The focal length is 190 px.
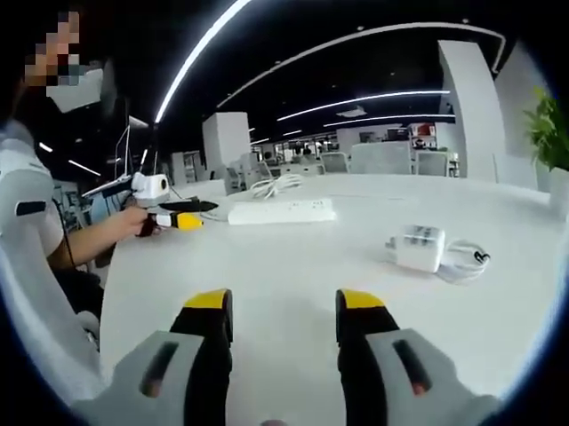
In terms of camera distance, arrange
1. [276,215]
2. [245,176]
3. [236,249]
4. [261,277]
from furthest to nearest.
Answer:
[245,176]
[276,215]
[236,249]
[261,277]

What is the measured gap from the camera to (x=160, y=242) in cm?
33.7

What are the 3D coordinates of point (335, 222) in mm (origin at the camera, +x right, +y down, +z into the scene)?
(90, 18, 318)

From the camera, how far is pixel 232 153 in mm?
4328

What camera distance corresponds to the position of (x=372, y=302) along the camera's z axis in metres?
0.087

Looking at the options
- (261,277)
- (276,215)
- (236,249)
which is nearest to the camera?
(261,277)

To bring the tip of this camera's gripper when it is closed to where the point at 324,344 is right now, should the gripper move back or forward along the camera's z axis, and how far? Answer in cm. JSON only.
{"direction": "back", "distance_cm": 2.8}

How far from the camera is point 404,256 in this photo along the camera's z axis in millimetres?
152

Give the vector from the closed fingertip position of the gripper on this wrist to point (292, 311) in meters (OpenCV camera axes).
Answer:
(-0.004, 0.025, 0.010)

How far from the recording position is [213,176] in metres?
4.087

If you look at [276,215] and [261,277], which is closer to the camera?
[261,277]

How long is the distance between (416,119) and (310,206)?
5.693 metres

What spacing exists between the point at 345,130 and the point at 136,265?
564.7cm

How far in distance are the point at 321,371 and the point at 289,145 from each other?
5.819 metres

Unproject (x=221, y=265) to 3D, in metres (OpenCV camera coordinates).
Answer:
(-0.079, 0.069, 0.224)

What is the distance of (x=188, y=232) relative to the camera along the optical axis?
37.9 centimetres

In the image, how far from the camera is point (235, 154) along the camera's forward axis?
4.358 meters

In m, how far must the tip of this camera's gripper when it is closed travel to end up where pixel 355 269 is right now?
0.080

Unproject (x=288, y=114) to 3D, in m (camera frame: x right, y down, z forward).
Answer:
(0.139, -2.935, 5.069)

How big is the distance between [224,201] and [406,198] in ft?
2.058

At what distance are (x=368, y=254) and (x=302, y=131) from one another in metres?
5.708

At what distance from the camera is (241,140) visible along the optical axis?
4.396 m

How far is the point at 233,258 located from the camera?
0.789ft

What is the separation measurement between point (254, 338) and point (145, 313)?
122mm

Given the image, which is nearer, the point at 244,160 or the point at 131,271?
the point at 131,271

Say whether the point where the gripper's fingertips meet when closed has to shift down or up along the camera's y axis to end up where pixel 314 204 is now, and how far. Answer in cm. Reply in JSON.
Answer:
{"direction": "up", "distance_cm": 7.0}

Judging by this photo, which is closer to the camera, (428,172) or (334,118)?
(428,172)
